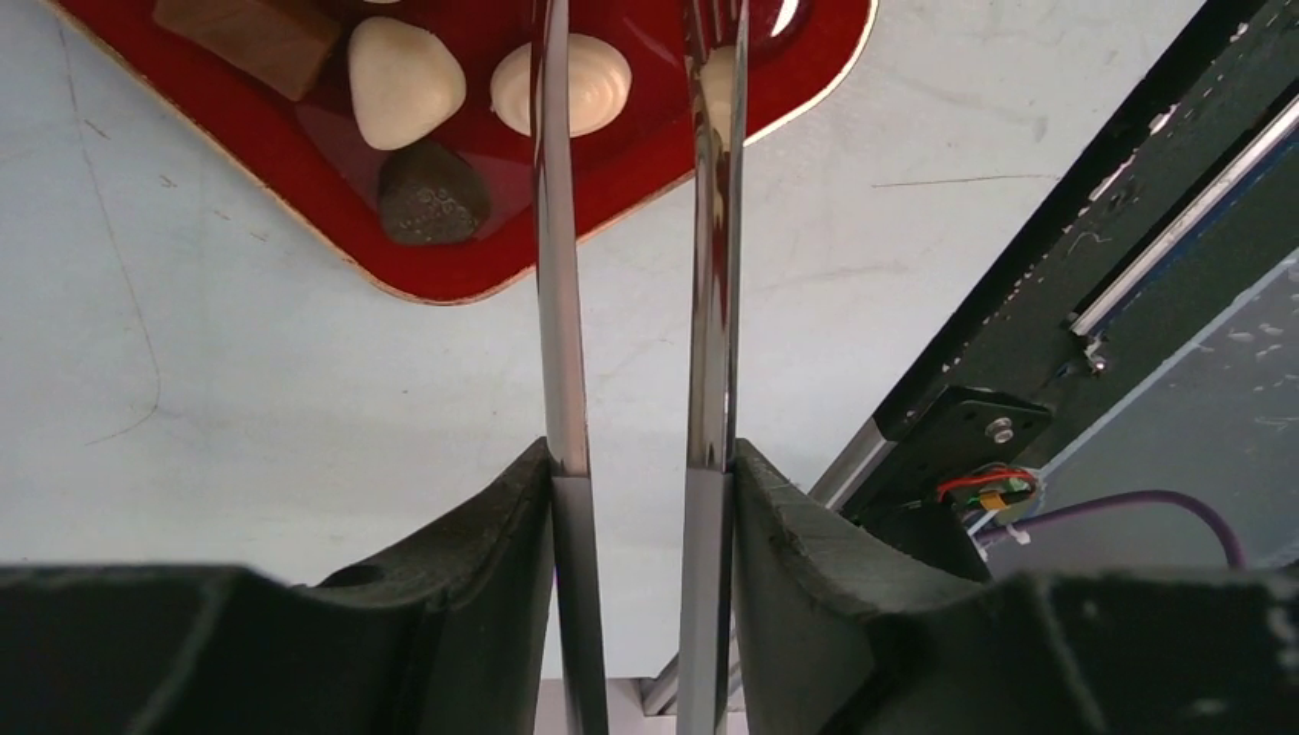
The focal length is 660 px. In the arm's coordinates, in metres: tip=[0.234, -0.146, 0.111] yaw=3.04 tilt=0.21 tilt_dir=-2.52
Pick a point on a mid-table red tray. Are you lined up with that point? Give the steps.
Mid-table red tray: at (294, 144)
Spot straight below the gripper: (643, 447)
Error right in the image: about -0.086 m
Error up in the image: about 0.035 m
Image right, in the arm's axes = (cos(yaw), sin(yaw)) = (cos(3.04), sin(3.04)) = (-0.995, 0.101)
Image up, in the arm's axes = (-sin(yaw), cos(yaw)) = (-0.101, -0.995)
Move = error right * image right + error up * image up = -0.086 * (-0.995, 0.101) + 0.035 * (-0.101, -0.995) = (0.082, -0.044) m
Target = tip + move = (0.234, -0.146) + (0.082, -0.044) = (0.316, -0.190) m
Length of the move = sqrt(0.082^2 + (-0.044)^2) = 0.093 m
Lined up (within 0.02 m)? 0.093 >= 0.02, so no
